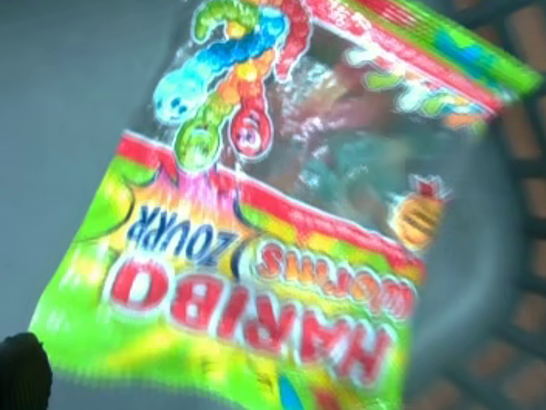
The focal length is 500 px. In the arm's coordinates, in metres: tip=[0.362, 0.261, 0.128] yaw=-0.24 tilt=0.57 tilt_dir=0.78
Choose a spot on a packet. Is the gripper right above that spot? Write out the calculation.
Packet: at (232, 290)
Where the gripper would land: (224, 282)
Error right in the image ≈ 0.003 m
Error up in the image ≈ -0.002 m
Image right, in the arm's axes = (cos(yaw), sin(yaw)) = (cos(-0.24), sin(-0.24)) = (0.971, -0.238)
Image up, in the arm's axes = (-sin(yaw), cos(yaw)) = (0.238, 0.971)
Move = error right × image right + error up × image up = 0.003 × (0.971, -0.238) + (-0.002) × (0.238, 0.971) = (0.002, -0.003) m
New position = tip + move = (0.362, 0.261) + (0.002, -0.003) = (0.364, 0.258) m
Length of the move = √(0.002² + (-0.003)²) = 0.004 m
Lined up (within 0.02 m)? 0.004 < 0.02, so yes
